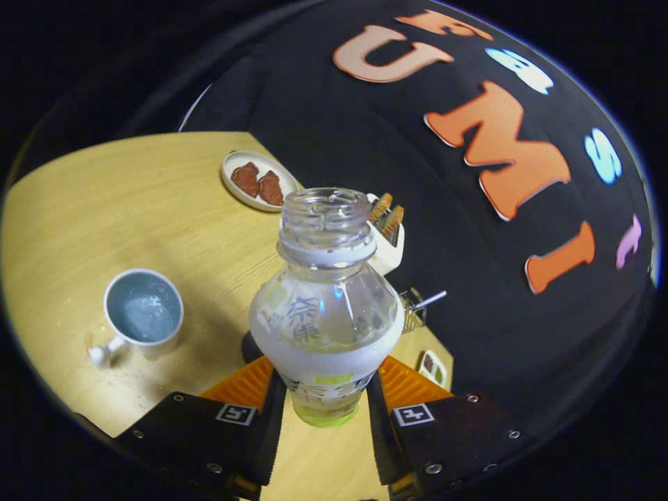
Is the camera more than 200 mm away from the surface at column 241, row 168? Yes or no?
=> yes
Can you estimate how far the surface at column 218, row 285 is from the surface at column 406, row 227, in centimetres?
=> 49.0 cm
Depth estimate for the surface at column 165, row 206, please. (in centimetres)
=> 29.1 cm
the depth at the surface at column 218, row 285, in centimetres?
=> 29.0 cm
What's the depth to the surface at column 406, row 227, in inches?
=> 23.5 in
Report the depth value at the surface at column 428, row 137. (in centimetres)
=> 47.0 cm
